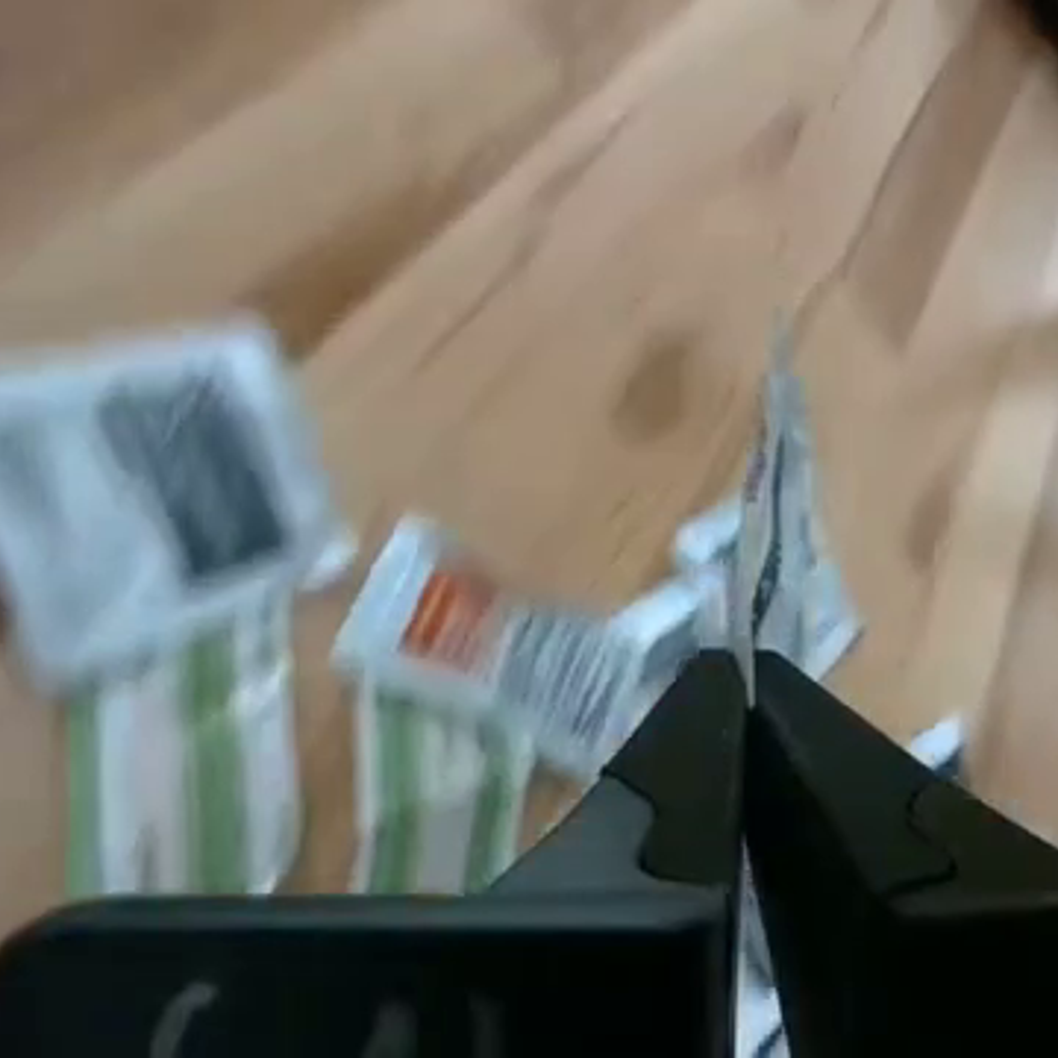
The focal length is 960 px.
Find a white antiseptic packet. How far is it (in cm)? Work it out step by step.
Position in the image: (119, 451)
Edge pixels: (78, 347), (194, 633)
Span in the image = sqrt((194 - 78)^2 + (633 - 347)^2) = 309 px
Real span ≈ 5.1 cm
Distance = focal length * real span / span in the image = 960 * 5.1 / 309 = 15.8 cm
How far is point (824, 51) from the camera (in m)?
0.347
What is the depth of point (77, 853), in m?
0.139
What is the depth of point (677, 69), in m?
0.286
